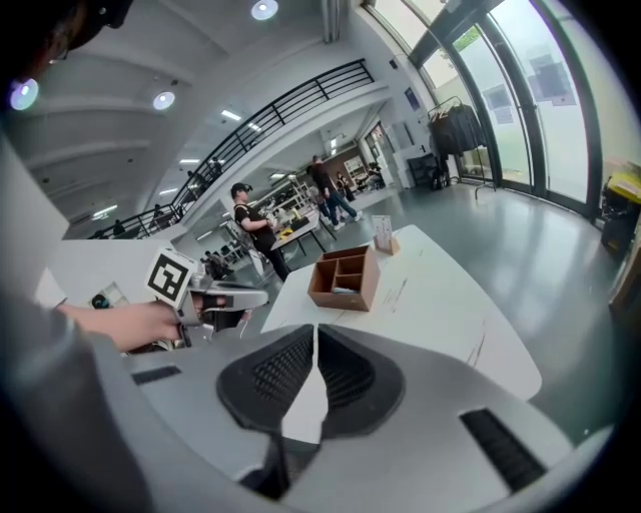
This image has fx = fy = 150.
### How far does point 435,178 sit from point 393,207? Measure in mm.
approx. 1070 millimetres

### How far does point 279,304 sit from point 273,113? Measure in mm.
approx. 4740 millimetres

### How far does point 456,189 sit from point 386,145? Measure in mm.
approx. 2412 millimetres

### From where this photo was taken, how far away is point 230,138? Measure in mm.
approx. 3459 millimetres

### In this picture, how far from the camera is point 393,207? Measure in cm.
approx. 304.4 centimetres

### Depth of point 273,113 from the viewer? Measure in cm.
approx. 310.5 centimetres

